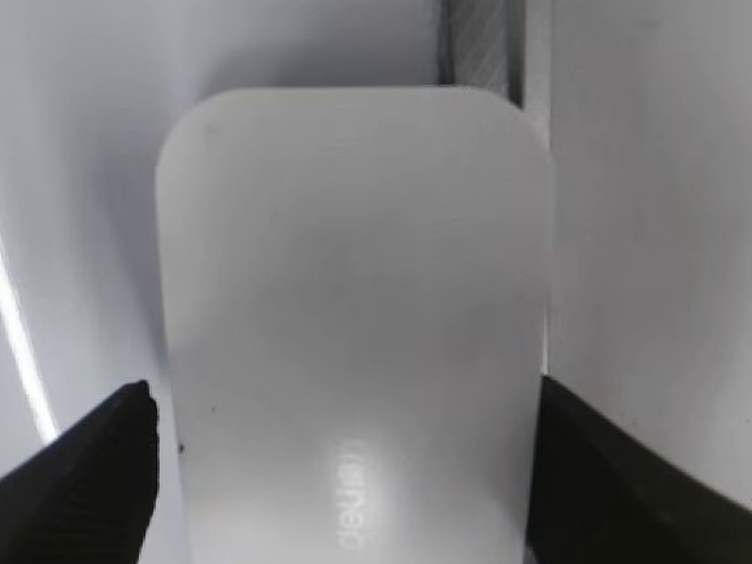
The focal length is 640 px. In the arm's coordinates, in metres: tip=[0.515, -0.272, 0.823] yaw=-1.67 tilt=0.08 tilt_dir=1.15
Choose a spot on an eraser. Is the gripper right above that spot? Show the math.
Eraser: at (350, 260)
Going straight down, the gripper lands at: (333, 422)
Gap right in the image ≈ 0.003 m
Gap up in the image ≈ 0.035 m
Image right, in the arm's axes = (cos(yaw), sin(yaw)) = (cos(-1.67), sin(-1.67)) = (-0.099, -0.995)
Image up, in the arm's axes = (-sin(yaw), cos(yaw)) = (0.995, -0.099)
Move = gap right · image right + gap up · image up = 0.003 · (-0.099, -0.995) + 0.035 · (0.995, -0.099) = (0.035, -0.006) m
Target = tip + move = (0.515, -0.272) + (0.035, -0.006) = (0.550, -0.278) m
Distance to move = √(0.035² + (-0.006)²) = 0.036 m
Lined up (within 0.02 m)? 0.036 ≥ 0.02, so no
